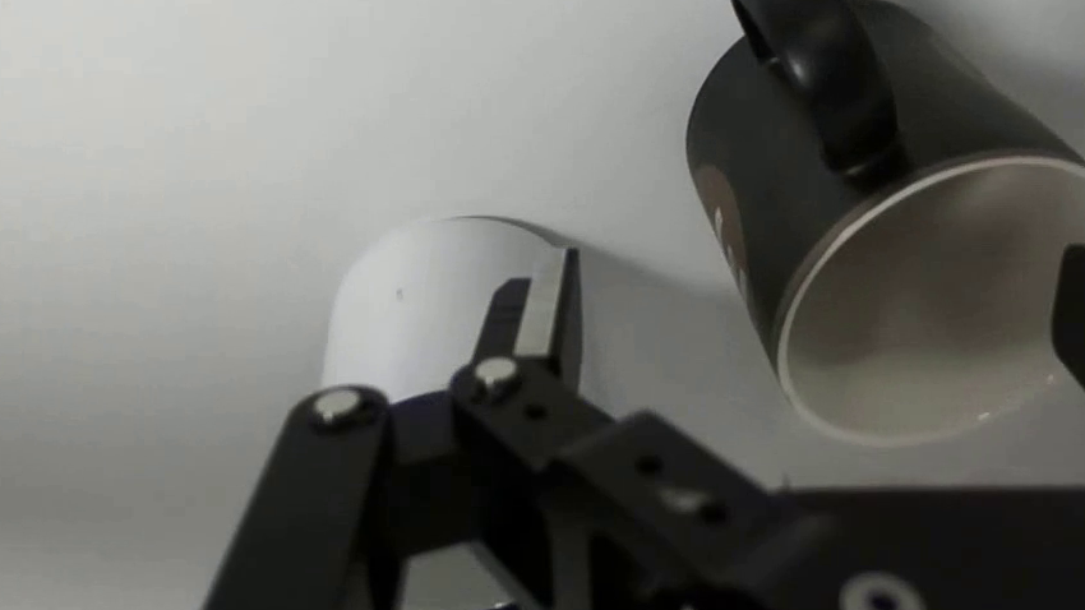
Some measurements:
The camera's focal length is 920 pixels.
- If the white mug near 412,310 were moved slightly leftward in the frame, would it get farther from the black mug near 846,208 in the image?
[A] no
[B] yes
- [B]
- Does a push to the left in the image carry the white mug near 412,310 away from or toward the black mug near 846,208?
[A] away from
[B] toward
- [A]
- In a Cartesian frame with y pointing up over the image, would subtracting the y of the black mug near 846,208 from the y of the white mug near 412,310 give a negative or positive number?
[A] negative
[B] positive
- [A]
